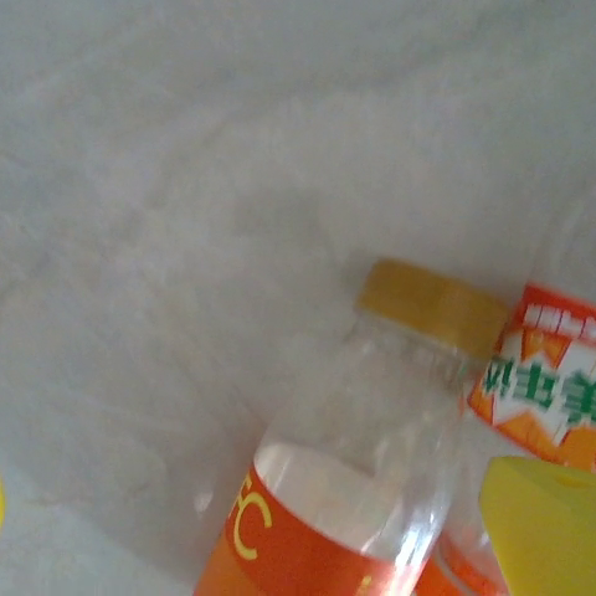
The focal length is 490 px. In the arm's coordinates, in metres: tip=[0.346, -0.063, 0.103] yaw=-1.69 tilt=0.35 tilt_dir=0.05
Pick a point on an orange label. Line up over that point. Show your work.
Orange label: pixel (559, 388)
Going straight down, the gripper lands at: (253, 373)
Offset right in the picture ≈ 0.079 m
Offset up in the picture ≈ 0.010 m, ignoring height (the point only appears below the landing spot because of the viewpoint)
Picture right, in the arm's axes = (cos(yaw), sin(yaw)) = (cos(-1.69), sin(-1.69)) = (-0.119, -0.993)
Picture up, in the arm's axes = (-sin(yaw), cos(yaw)) = (0.993, -0.119)
Move = offset right × picture right + offset up × picture up = 0.079 × (-0.119, -0.993) + 0.010 × (0.993, -0.119) = (0.001, -0.080) m
Target = tip + move = (0.346, -0.063) + (0.001, -0.080) = (0.347, -0.143) m
Distance to move = √(0.001² + (-0.080)²) = 0.080 m
Lined up before moving (within 0.02 m)? 0.080 ≥ 0.02, so no
